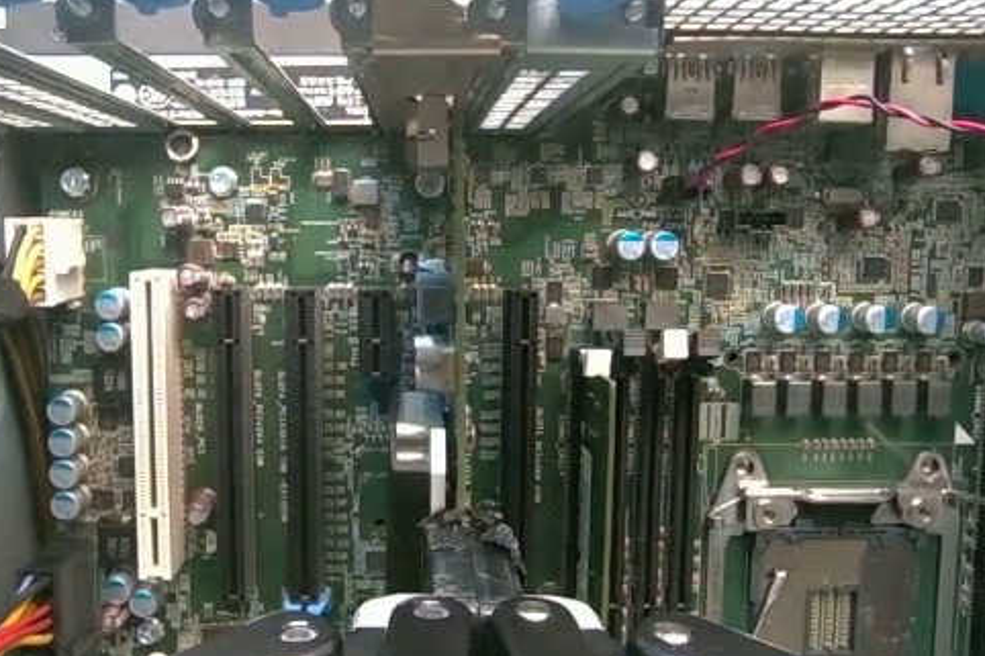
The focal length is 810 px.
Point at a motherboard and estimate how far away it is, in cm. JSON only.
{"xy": [704, 370], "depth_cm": 22.4}
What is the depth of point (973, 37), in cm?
19.2
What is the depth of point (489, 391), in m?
0.23
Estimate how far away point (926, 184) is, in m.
0.23
